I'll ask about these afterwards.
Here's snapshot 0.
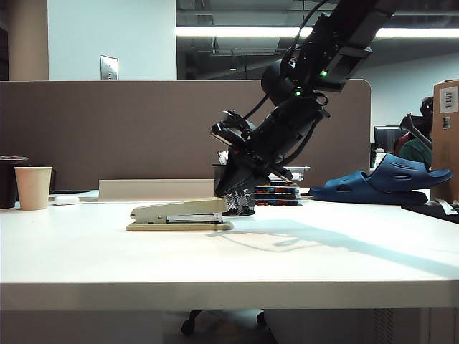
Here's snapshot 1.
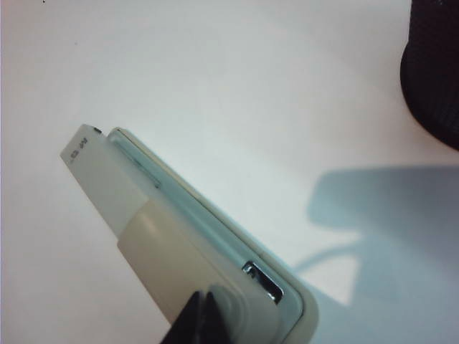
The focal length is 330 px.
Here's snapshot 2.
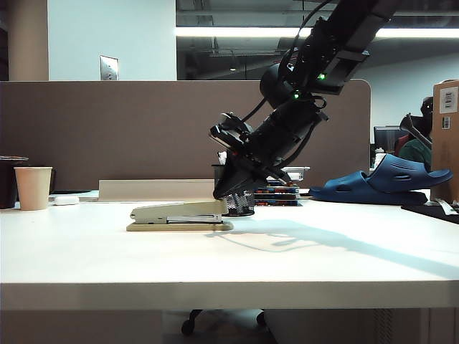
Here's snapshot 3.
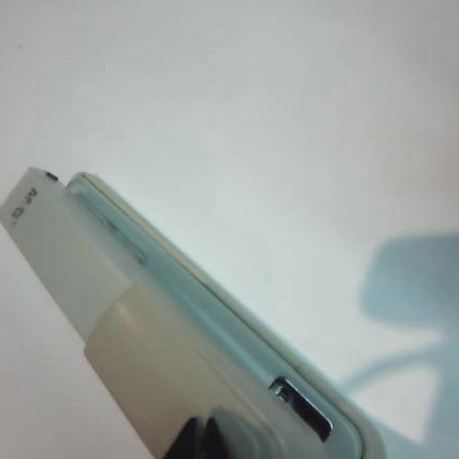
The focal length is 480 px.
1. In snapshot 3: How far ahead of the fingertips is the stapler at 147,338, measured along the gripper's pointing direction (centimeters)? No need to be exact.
Approximately 3 cm
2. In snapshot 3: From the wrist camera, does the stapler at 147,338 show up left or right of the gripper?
Left
